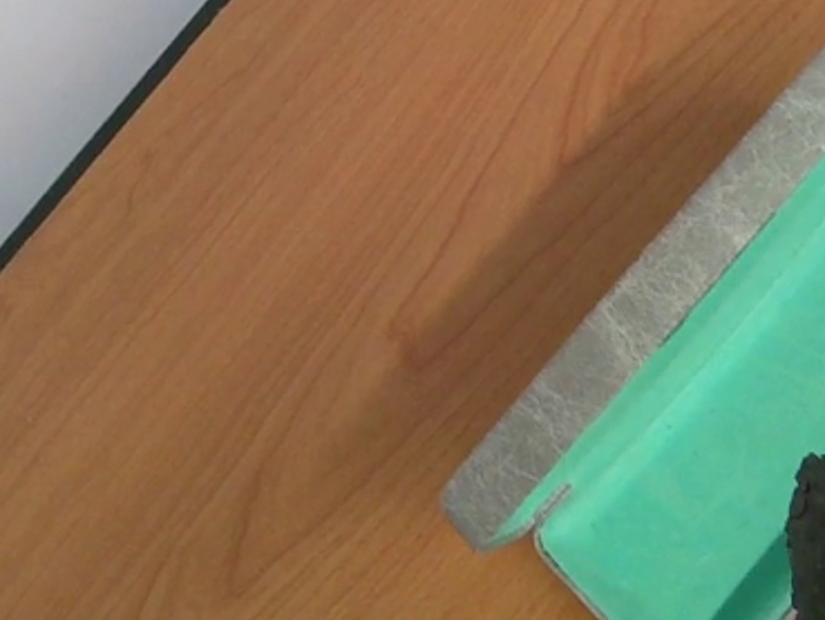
Question: Depth of the black frame rail from the viewer? Report lengths in mm. Roughly is fine.
Answer: 465

Question: Depth of the open grey case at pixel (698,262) from the viewer? Report lengths in mm. Roughly is fine.
Answer: 206

Question: need to line the fingers up with the open grey case, which way, left or right?
Answer: right

Question: Say whether the black frame rail is left of the gripper. Yes or no?
Answer: yes

